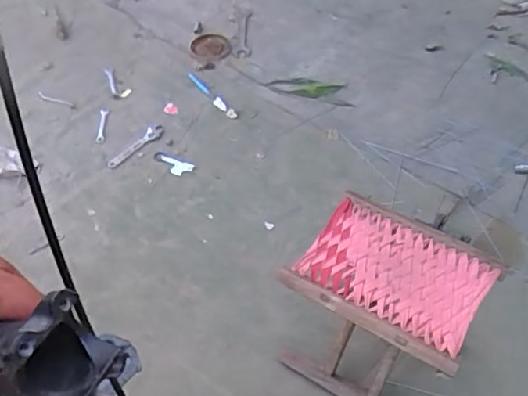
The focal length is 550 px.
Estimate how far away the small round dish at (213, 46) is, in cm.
171.0
